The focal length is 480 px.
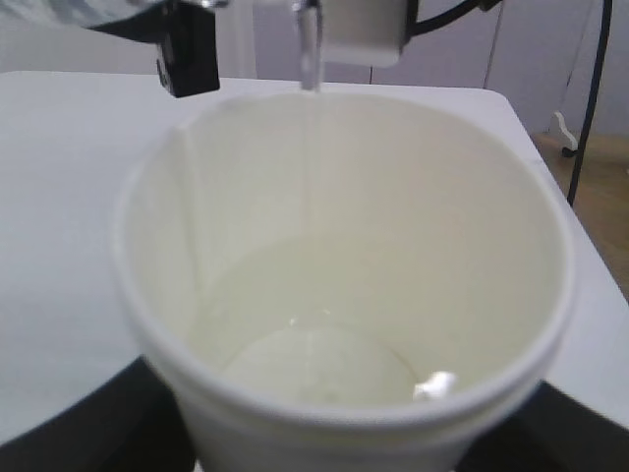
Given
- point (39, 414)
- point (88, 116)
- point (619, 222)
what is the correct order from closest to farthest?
point (39, 414) → point (88, 116) → point (619, 222)

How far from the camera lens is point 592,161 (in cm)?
190.3

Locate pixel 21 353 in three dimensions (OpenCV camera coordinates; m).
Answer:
(-0.166, 0.076, 0.277)

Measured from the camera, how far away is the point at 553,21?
69.91 inches

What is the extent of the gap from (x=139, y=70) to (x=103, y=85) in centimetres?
8.1

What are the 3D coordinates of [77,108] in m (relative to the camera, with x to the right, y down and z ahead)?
(-0.278, -0.130, 0.572)

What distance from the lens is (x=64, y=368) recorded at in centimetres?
26.9

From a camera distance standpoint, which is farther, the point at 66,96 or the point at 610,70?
the point at 610,70

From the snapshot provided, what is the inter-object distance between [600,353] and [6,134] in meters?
0.569

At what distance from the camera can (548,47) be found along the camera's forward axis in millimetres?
1829

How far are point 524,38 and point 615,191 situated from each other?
642 millimetres

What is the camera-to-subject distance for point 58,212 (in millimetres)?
393

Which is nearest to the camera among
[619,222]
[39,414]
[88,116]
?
[39,414]

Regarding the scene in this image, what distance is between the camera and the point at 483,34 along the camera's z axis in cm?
176.9

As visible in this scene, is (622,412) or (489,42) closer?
(622,412)

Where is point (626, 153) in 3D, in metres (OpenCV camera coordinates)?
(1.248, -0.264, 1.952)

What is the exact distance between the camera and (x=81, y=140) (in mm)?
502

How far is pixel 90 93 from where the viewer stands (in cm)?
61.0

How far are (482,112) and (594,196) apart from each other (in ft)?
4.572

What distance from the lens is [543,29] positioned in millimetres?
1790

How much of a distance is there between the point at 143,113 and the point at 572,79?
185.0 centimetres

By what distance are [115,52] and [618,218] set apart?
1.582m

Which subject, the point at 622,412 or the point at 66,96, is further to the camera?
the point at 66,96
